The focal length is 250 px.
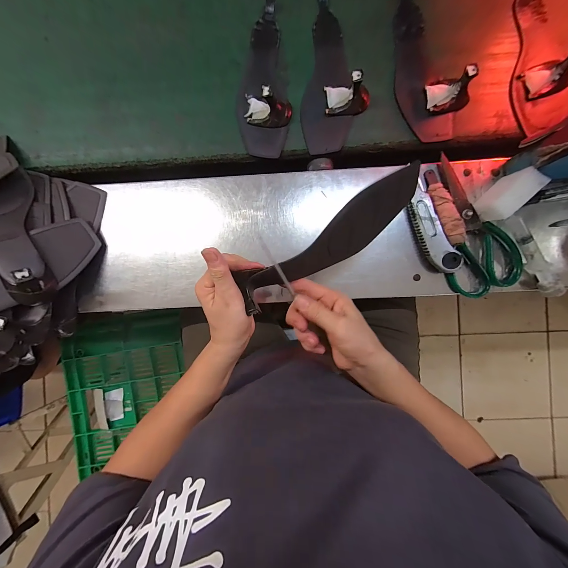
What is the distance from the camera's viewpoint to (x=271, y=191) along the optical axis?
37.8 cm

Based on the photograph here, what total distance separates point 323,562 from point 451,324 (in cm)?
130.4

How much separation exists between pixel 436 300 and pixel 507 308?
447 mm

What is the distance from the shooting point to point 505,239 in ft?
1.180

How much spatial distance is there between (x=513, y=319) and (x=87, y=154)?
174.7 centimetres

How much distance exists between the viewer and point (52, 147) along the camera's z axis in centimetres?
41.3

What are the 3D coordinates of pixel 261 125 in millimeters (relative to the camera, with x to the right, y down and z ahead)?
(-36, -251, 393)

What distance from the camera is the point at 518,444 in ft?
3.953

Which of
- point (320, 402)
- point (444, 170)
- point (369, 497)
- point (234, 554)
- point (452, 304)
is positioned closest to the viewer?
point (234, 554)

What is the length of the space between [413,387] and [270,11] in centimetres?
59.0

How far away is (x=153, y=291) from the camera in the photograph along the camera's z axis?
15.07 inches

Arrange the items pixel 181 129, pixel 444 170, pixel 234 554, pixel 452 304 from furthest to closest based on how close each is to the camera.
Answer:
pixel 452 304
pixel 181 129
pixel 444 170
pixel 234 554

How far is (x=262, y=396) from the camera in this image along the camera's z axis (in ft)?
0.845

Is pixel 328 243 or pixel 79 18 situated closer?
pixel 328 243

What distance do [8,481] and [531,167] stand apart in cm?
133.5

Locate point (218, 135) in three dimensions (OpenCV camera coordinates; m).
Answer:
(-0.106, -0.241, 0.400)

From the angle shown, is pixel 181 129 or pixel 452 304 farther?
pixel 452 304

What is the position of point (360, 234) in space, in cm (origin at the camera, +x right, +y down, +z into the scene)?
(8.7, -5.7, 28.4)

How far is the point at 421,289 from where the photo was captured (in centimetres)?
38.8

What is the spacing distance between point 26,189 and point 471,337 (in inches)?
61.62

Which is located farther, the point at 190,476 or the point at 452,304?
the point at 452,304

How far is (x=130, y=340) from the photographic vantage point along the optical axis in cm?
61.3

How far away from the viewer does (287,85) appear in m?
0.396
